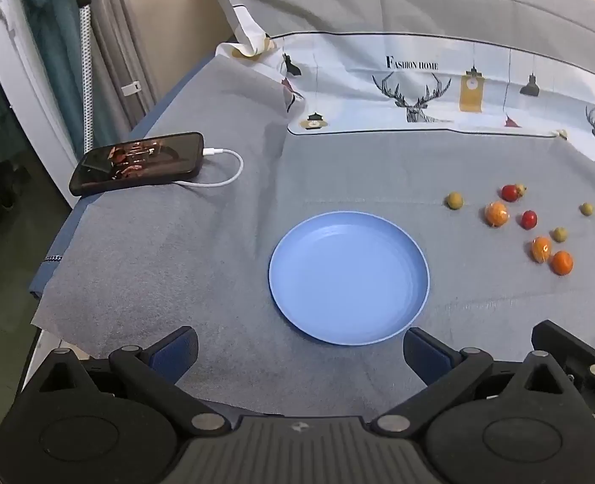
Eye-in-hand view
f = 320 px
Q1. Range to the spot at x=122, y=221?
A1. roughly 11 inches

Q2. How much is the distance from the spot at x=291, y=242 to the spot at x=537, y=371?
A2. roughly 14 inches

Q3. Checking: how far is the spot at x=75, y=192 from my camera right now?
A3. roughly 12 inches

Q4. whats closer to the camera the spot at x=105, y=26 or the spot at x=480, y=214
A4. the spot at x=480, y=214

Q5. I want to know how far the spot at x=105, y=26 is from the spot at x=480, y=214.
A5. roughly 36 inches

Q6. the camera and the spot at x=537, y=371 more than 2 inches apart?
A6. yes

